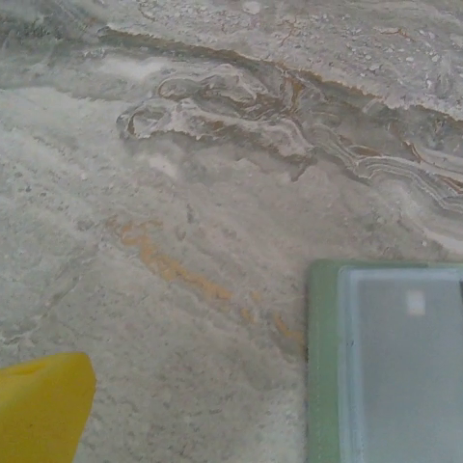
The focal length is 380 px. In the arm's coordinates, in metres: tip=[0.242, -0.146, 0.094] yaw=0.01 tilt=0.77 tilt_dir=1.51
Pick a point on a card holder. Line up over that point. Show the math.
Card holder: at (425, 367)
Where the gripper would land: (269, 367)
Error right in the picture: about 0.067 m
Error up in the picture: about 0.000 m
Picture right, in the arm's axes = (cos(yaw), sin(yaw)) = (cos(0.01), sin(0.01)) = (1.000, 0.010)
Picture up, in the arm's axes = (-sin(yaw), cos(yaw)) = (-0.010, 1.000)
Move = error right * picture right + error up * picture up = 0.067 * (1.000, 0.010) + 0.000 * (-0.010, 1.000) = (0.067, 0.001) m
Goal = tip + move = (0.242, -0.146) + (0.067, 0.001) = (0.309, -0.145) m
Distance to move = sqrt(0.067^2 + 0.001^2) = 0.067 m
Lined up to begin with (within 0.02 m)? 0.067 >= 0.02, so no
